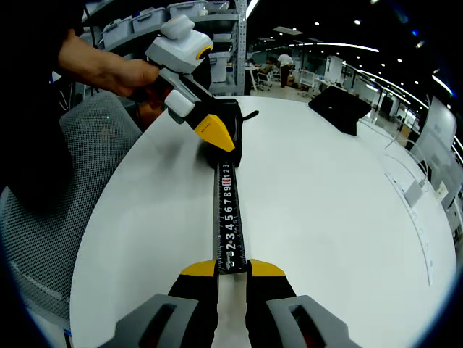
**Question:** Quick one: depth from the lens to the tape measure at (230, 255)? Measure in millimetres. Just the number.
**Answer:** 114

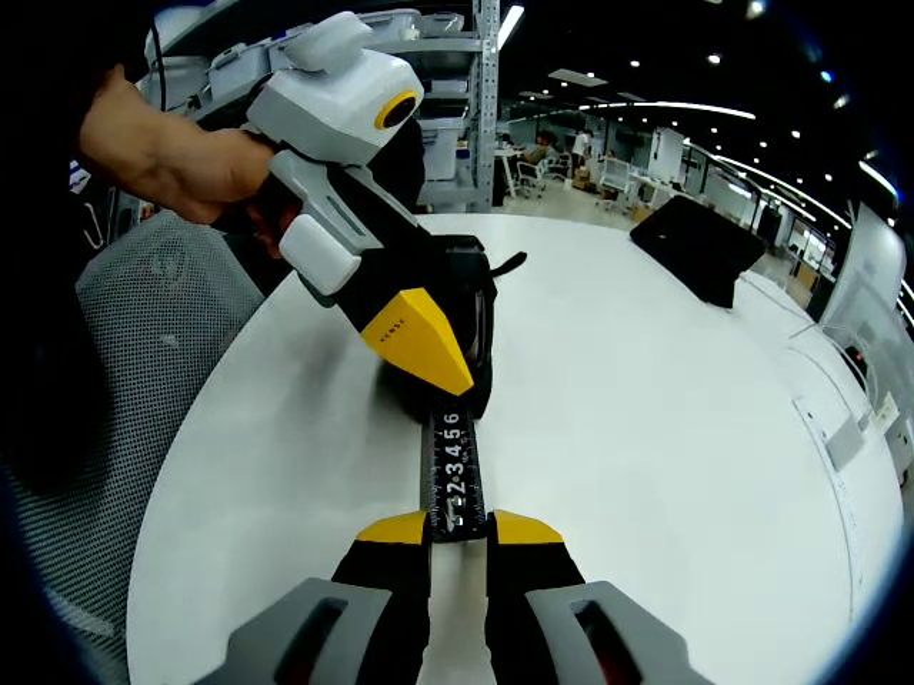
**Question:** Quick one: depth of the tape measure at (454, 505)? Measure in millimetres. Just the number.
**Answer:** 113

